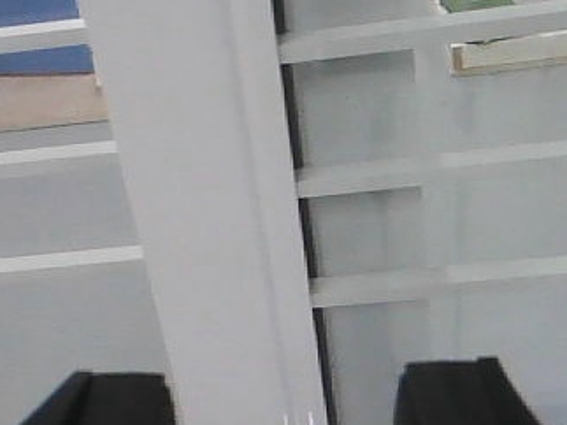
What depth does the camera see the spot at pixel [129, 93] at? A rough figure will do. 14 inches
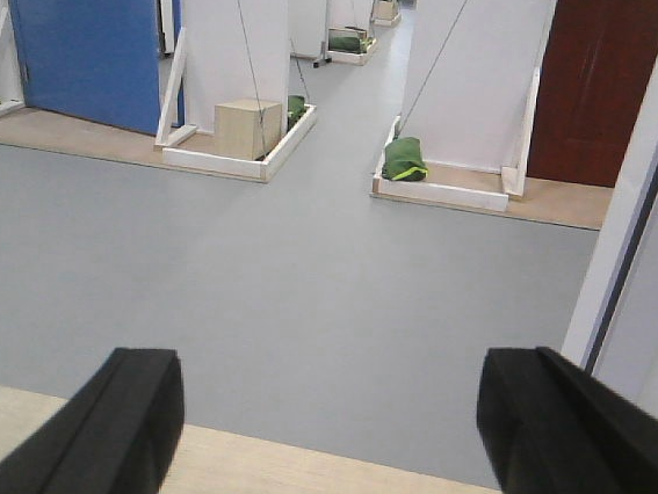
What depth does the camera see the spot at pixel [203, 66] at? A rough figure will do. 126 inches
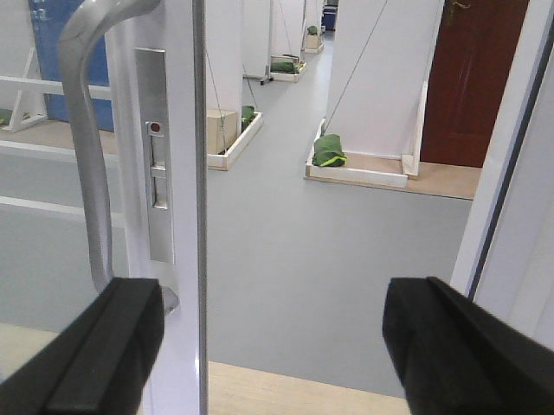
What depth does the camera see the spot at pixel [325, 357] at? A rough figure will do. 56 inches
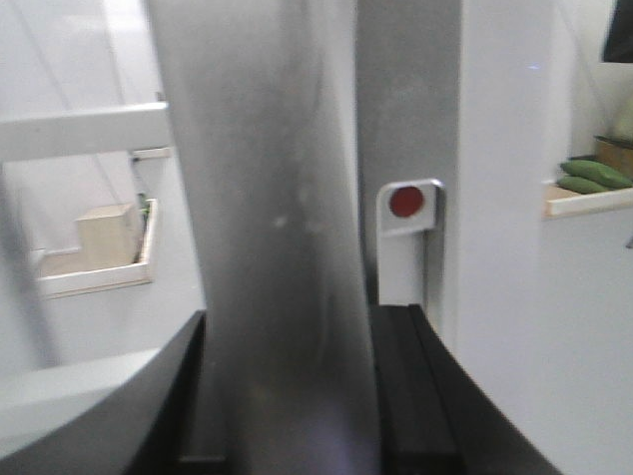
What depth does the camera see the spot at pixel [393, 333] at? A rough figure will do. 4 inches
